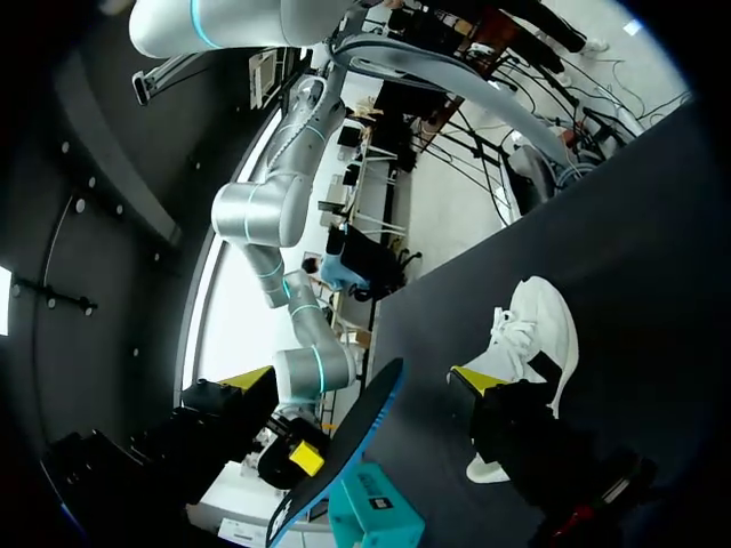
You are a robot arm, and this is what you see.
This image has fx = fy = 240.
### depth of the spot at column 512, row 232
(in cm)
It's about 39.2 cm away.

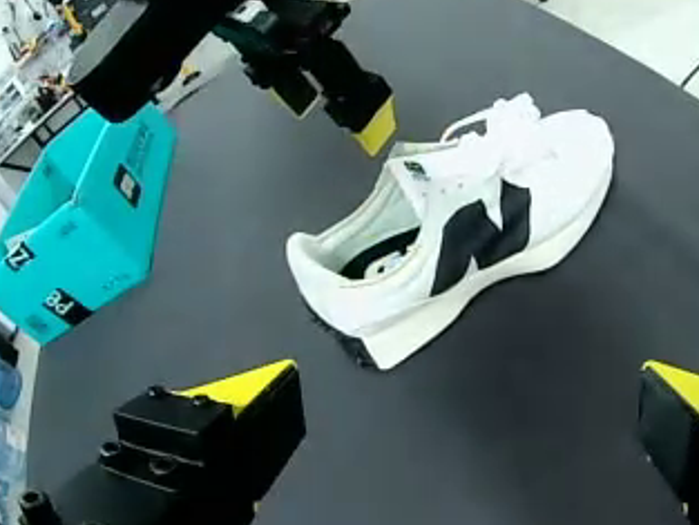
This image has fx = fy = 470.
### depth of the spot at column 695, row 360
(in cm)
It's about 25.2 cm away.

